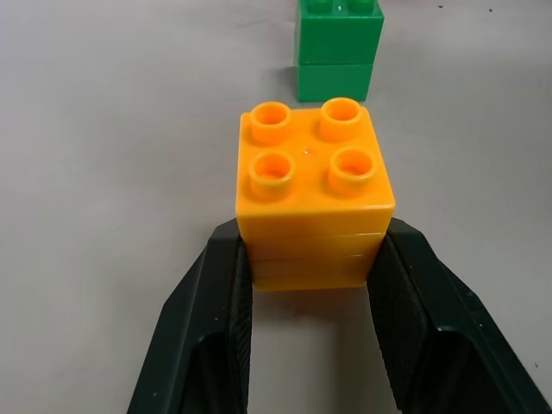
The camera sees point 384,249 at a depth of eighty-one millimetres.
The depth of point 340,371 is eighty-seven millimetres.
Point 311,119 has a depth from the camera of eighty-seven millimetres.
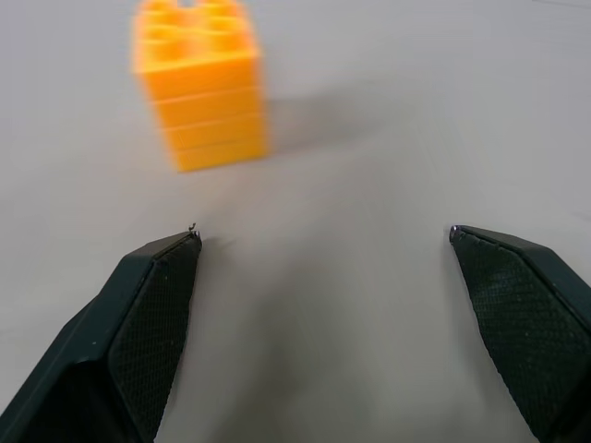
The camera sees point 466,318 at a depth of ninety-seven millimetres.
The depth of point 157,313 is seventy millimetres.
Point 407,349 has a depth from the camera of ninety-two millimetres.
